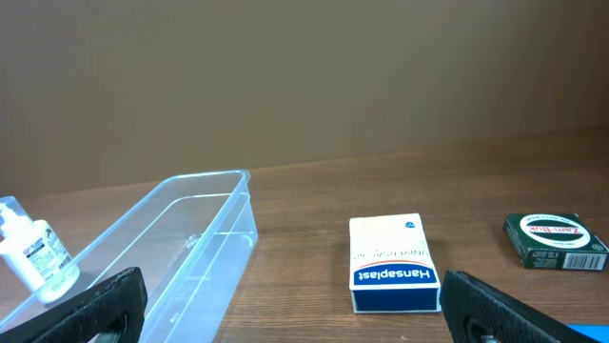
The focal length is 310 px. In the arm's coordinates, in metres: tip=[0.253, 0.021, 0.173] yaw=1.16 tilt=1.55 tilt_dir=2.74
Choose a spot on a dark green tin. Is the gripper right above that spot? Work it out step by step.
Dark green tin: at (558, 241)
Going straight down, the gripper lands: below the picture
Error right in the picture ~ 0.224 m
Error up in the picture ~ 0.172 m
Picture right, in the arm's axes = (cos(yaw), sin(yaw)) = (cos(1.16), sin(1.16)) = (0.399, 0.917)
Picture up, in the arm's axes = (-sin(yaw), cos(yaw)) = (-0.917, 0.399)
Move = error right * picture right + error up * picture up = 0.224 * (0.399, 0.917) + 0.172 * (-0.917, 0.399) = (-0.068, 0.274) m
Goal = tip + move = (0.253, 0.021) + (-0.068, 0.274) = (0.185, 0.295) m
Length of the move = sqrt((-0.068)**2 + 0.274**2) = 0.282 m
Lined up (within 0.02 m)? 0.282 >= 0.02, so no
